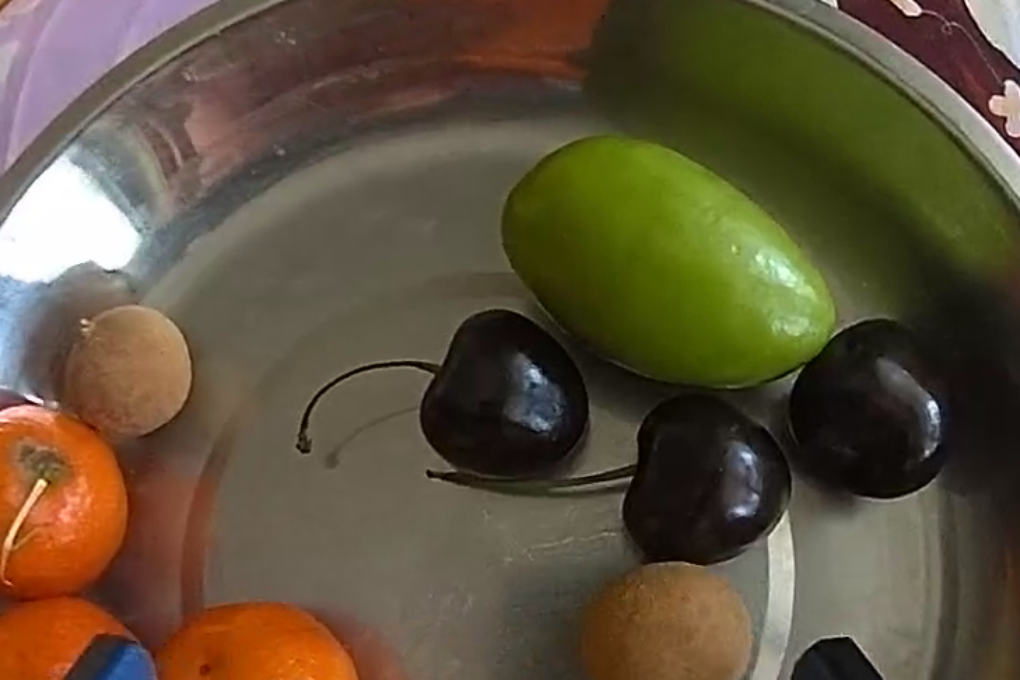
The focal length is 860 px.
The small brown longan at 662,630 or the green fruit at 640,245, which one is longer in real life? The green fruit
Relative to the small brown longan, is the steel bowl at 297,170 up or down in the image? Up
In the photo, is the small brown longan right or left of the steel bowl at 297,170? Right
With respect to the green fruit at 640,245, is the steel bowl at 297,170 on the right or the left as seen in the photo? Left
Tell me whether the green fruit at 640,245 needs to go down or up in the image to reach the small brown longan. Down
